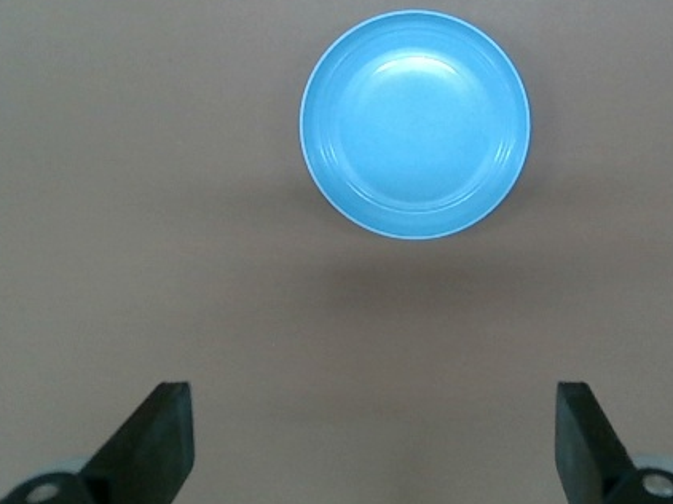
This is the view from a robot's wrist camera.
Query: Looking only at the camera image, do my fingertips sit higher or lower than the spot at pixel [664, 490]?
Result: higher
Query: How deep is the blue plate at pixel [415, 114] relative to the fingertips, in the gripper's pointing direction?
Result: around 38.9 cm
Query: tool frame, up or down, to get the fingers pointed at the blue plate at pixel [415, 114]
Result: up
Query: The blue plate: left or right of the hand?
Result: right
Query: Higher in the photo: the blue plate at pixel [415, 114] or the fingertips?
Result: the blue plate at pixel [415, 114]
